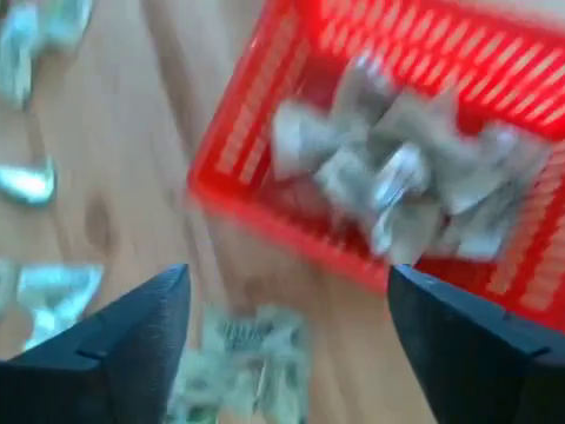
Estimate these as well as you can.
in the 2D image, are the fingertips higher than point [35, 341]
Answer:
Yes.
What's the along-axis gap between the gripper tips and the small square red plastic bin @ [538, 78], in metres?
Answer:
0.070 m.
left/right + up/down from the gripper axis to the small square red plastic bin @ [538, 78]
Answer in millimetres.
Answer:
104 mm right, 53 mm up.
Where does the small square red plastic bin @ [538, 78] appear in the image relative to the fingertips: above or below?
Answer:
Above.
